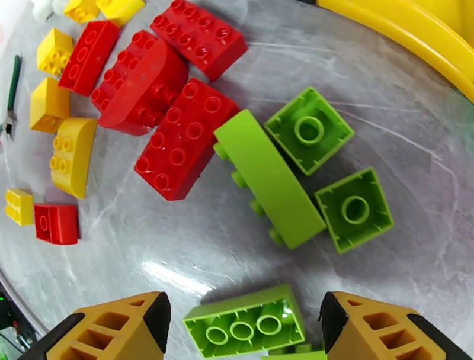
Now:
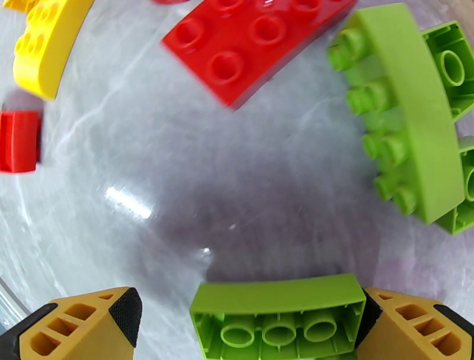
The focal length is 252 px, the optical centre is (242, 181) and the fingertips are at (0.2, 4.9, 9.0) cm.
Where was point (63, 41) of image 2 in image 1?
[82, 162]
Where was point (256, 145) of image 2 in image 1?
[199, 217]
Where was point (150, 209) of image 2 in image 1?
[150, 262]
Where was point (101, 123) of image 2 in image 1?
[115, 213]
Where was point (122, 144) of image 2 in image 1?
[129, 225]
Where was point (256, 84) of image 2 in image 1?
[183, 186]
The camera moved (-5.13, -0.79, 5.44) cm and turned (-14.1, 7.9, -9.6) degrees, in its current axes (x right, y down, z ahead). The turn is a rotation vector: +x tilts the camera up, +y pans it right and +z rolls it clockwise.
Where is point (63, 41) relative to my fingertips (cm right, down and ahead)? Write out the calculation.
In image 1: (82, 162)
Lens distortion: too large to triangulate
Depth ≈ 7.6 cm
Right of the camera ≈ -8.4 cm
Down from the camera ≈ -6.5 cm
From the fingertips = (right, down, depth) - fingertips = (-8.4, -6.5, 7.6) - (0.2, 4.9, 9.0) = (-8.6, -11.4, -1.4) cm
Between the fingers? no
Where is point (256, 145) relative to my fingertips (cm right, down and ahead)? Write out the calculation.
In image 1: (199, 217)
Lens distortion: small
Corrected for the turn = (199, 217) rotated by (14.1, -7.9, 9.6) degrees = (162, 144)
Disparity in x = 162 - 256 = -94 px
Pixels from centre = 162 - 242 = -80 px
Depth = (focal length × move right - pixels from centre × move ahead) / disparity = (252 × (-5.13) - (-80) × 5.44) / (-94) = (-1292.76 - (-435.2)) / (-94) = -857.56 / (-94) = 9.1 cm
Right of the camera = (x - centre x) × depth / focal length = (256 - 242) × 9.1 / 252 = 0.5 cm
Down from the camera = (y - centre y) × depth / focal length = (145 - 181) × 9.1 / 252 = -1.3 cm
From the fingertips = (right, down, depth) - fingertips = (0.5, -1.3, 9.1) - (0.2, 4.9, 9.0) = (0.3, -6.2, 0.1) cm
Between the fingers? no
